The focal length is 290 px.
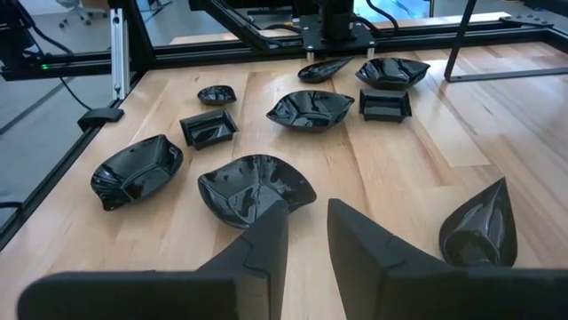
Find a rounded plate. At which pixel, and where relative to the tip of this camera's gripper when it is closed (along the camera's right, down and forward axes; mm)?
(253, 186), offset (-37, 4, 159)

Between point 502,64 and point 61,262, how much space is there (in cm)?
62.7

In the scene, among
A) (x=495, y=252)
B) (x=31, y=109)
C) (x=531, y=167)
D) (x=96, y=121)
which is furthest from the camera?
(x=31, y=109)

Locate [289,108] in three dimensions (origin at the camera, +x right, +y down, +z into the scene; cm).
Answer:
(1.0, -6.6, 35.7)

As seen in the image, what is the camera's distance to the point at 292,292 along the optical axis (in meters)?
0.211

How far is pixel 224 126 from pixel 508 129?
339mm

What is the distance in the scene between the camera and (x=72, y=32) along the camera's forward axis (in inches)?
129.24

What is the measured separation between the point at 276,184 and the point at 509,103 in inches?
13.16

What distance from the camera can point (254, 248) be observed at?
67mm

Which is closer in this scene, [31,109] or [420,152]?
[420,152]

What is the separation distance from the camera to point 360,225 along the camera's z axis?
0.082 metres

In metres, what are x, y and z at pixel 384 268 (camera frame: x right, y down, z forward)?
(0.022, 0.023, 0.061)

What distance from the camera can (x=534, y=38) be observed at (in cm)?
50.7

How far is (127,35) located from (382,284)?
1.824 feet

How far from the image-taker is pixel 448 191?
27.0 cm

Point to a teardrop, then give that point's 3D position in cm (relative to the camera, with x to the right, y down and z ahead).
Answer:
(480, 226), at (15.8, 5.1, 22.7)

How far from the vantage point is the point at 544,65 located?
439 millimetres

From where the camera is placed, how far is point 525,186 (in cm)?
26.8

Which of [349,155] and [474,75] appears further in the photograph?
[474,75]
